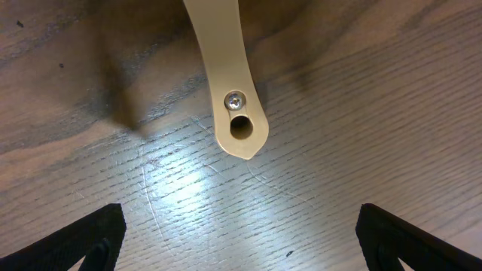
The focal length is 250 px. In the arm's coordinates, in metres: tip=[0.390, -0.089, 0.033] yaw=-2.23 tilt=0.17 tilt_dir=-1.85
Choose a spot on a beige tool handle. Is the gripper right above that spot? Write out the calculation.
Beige tool handle: pixel (242, 129)
Going straight down, the gripper lands at: (226, 169)
Offset right in the image ≈ 0.006 m
Offset up in the image ≈ 0.028 m
Image right, in the arm's axes = (cos(yaw), sin(yaw)) = (cos(-2.23), sin(-2.23)) = (-0.612, -0.790)
Image up, in the arm's axes = (-sin(yaw), cos(yaw)) = (0.790, -0.612)
Move = offset right × image right + offset up × image up = 0.006 × (-0.612, -0.790) + 0.028 × (0.790, -0.612) = (0.018, -0.022) m
Target = tip + move = (0.390, -0.089) + (0.018, -0.022) = (0.408, -0.111) m
Length of the move = √(0.018² + (-0.022)²) = 0.028 m
Lined up (within 0.02 m)? 0.028 ≥ 0.02, so no
